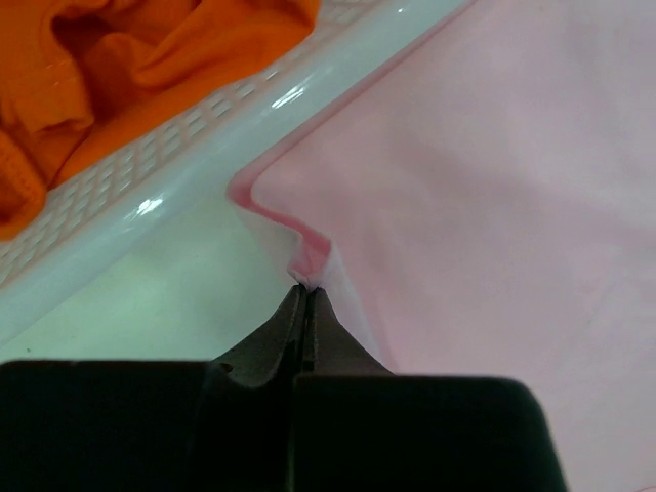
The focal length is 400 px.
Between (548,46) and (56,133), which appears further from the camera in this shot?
(548,46)

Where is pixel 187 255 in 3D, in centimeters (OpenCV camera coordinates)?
(-8.3, 0.4, 23.9)

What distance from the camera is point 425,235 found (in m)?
0.267

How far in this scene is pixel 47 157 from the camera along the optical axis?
6.73 inches

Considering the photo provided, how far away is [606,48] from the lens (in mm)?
250

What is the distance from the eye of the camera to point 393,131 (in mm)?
239

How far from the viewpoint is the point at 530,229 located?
0.928 ft

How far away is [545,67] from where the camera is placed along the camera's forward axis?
24.5cm

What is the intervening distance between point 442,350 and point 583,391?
15.9cm

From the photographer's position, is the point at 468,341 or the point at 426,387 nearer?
the point at 426,387

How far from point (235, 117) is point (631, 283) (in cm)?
34.6

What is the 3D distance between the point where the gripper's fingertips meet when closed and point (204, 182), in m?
0.055

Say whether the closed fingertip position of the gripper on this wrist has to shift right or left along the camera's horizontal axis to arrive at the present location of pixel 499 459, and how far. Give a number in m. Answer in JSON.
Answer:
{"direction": "right", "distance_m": 0.018}

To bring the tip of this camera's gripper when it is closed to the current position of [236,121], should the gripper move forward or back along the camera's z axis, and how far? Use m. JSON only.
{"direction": "back", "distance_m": 0.021}

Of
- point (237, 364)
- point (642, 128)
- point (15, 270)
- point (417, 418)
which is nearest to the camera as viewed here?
point (417, 418)

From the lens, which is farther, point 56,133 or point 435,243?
point 435,243

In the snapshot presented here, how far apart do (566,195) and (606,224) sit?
0.156 ft

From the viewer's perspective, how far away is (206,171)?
0.130 m

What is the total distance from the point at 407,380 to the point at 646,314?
40.8 cm

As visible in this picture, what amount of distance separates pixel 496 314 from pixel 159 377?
30.9 centimetres

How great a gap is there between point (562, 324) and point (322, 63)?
300 mm

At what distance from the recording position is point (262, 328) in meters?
0.101

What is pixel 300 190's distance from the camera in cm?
24.0

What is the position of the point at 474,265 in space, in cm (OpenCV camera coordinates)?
(10.5, 1.2, 28.4)

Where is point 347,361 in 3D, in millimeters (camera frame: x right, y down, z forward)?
(4, 23, 81)

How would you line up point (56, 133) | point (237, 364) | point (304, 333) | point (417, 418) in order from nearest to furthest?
point (417, 418) → point (237, 364) → point (304, 333) → point (56, 133)

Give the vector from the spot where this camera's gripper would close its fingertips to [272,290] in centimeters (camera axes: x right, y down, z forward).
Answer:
(-2.9, 0.9, 11.0)
